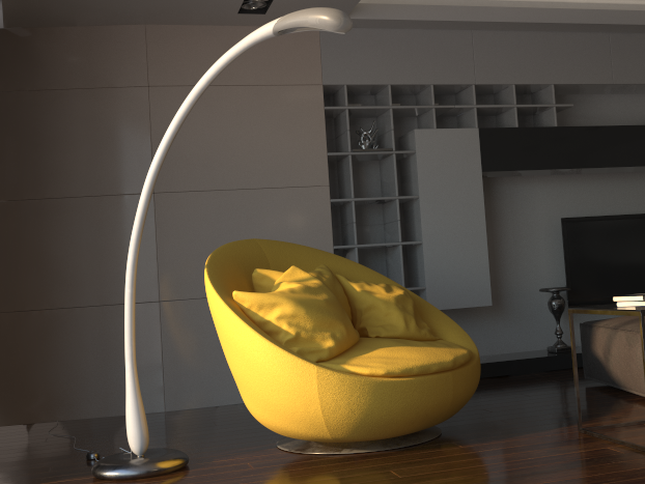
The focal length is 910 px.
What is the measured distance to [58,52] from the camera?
5.96 m

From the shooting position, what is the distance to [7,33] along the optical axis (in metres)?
5.94

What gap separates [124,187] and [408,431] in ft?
9.18

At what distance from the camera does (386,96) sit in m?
6.43

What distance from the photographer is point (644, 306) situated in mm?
3776

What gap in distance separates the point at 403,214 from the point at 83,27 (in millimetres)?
2547

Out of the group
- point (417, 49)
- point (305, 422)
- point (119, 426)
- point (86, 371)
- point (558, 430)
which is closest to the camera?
point (305, 422)

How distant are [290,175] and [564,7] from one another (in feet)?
7.95

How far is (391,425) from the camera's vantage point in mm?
3885

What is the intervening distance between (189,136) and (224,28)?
77 centimetres

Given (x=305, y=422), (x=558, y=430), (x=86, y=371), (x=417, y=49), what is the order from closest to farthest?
(x=305, y=422), (x=558, y=430), (x=86, y=371), (x=417, y=49)

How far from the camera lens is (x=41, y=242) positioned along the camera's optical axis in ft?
19.4

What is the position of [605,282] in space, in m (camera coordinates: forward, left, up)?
(6.93, -2.19, -0.31)

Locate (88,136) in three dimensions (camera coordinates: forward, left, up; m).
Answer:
(5.95, 1.49, 0.68)

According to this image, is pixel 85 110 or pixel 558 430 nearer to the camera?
pixel 558 430

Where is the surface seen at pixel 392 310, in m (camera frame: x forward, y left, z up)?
(4.58, -0.35, -0.34)

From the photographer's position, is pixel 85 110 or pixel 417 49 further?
pixel 417 49

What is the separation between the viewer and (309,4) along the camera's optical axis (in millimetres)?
5736

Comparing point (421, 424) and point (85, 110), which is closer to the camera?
point (421, 424)

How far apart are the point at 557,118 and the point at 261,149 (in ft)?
8.10

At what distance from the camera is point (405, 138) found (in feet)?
21.6

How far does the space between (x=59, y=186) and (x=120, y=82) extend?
77cm

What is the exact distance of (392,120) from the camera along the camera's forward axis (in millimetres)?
6346
